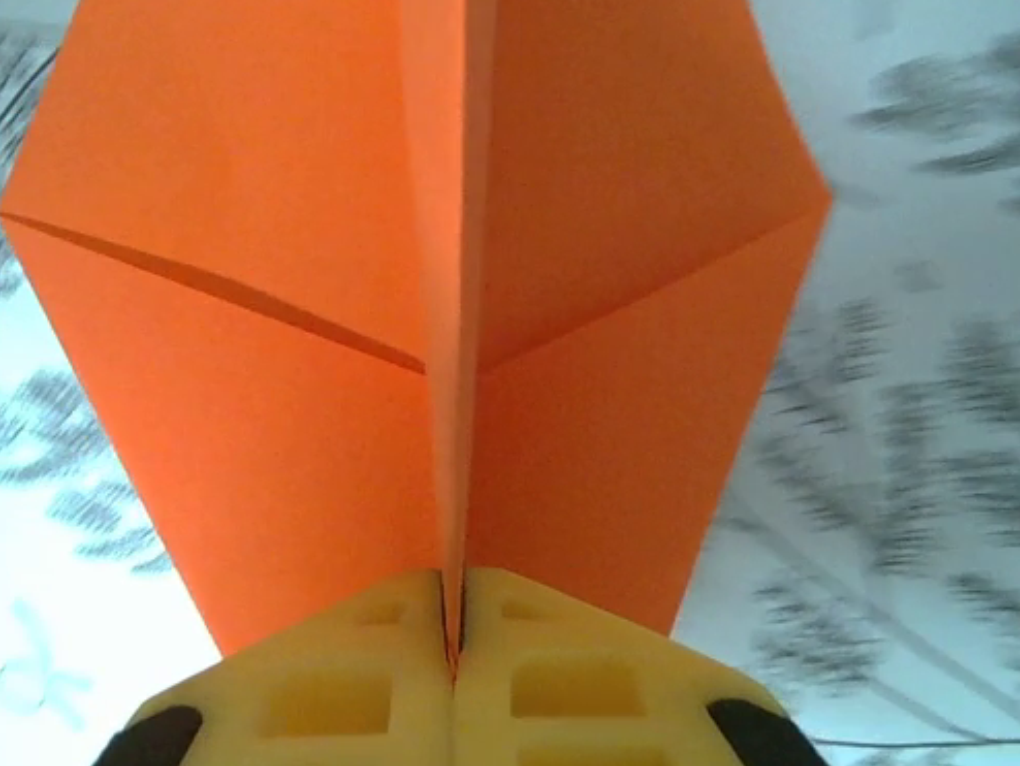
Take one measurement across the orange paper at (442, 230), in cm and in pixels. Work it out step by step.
Real size ≈ 9.9 cm
Opposite edges: (7, 230), (818, 230)
Size in the image = 818 − 7 = 811 px
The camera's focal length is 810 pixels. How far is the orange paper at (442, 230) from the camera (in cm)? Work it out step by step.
Depth = focal length × real size / size in the image = 810 × 9.9 / 811 = 9.9 cm
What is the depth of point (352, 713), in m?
0.071
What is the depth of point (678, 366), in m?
0.100
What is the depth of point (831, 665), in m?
0.111
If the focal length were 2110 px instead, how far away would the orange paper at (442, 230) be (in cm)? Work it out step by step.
Depth = focal length × real size / size in the image = 2110 × 9.9 / 811 = 25.8 cm
